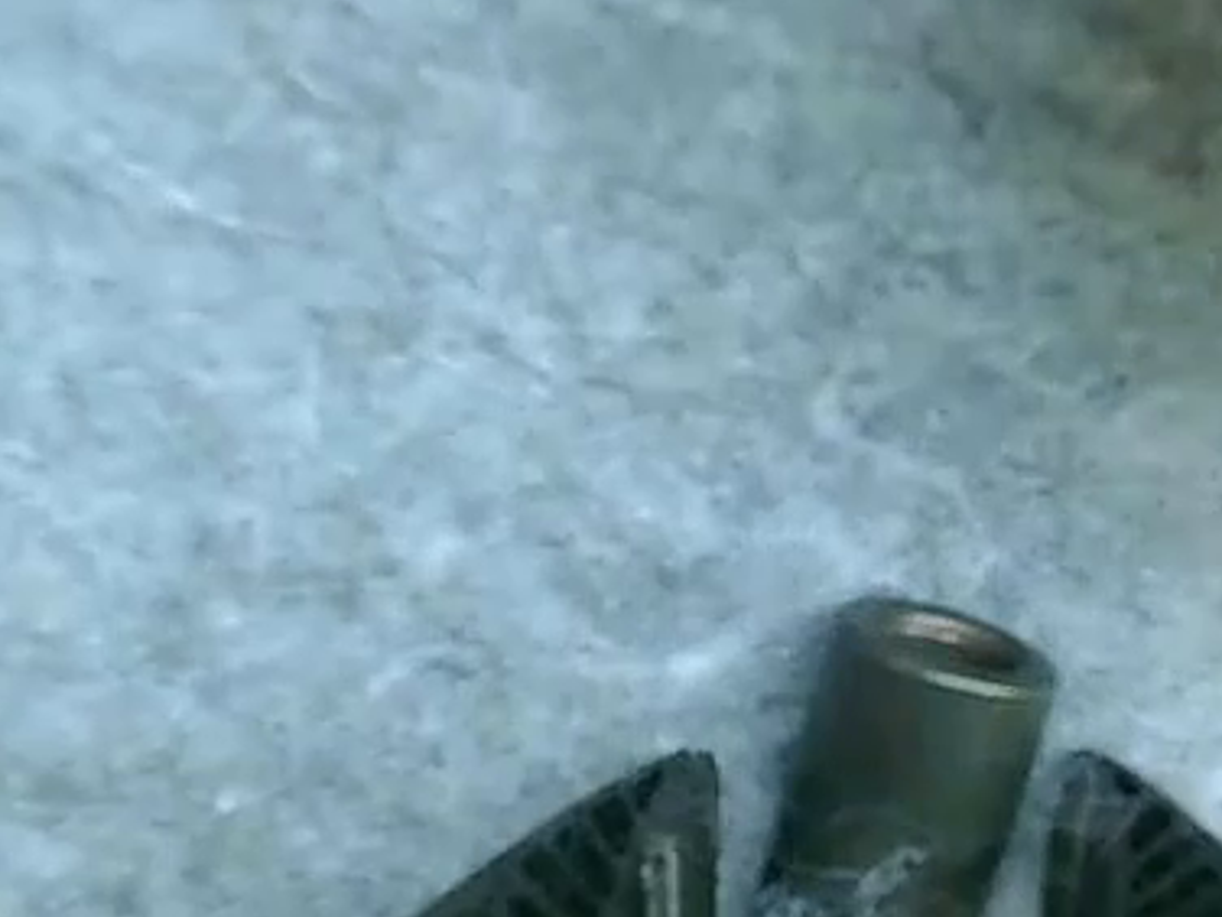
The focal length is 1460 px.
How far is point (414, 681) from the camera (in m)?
0.124
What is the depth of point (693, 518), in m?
0.119
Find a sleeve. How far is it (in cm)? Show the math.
Location: (898, 769)
Opposite edges: (779, 813), (994, 877)
Size in pixels = √((994 − 779)² + (877 − 813)²) = 224 px
Physical size ≈ 1.7 cm
Distance = focal length × physical size / size in pixels = 1460 × 1.7 / 224 = 11.1 cm
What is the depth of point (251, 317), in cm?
11.8
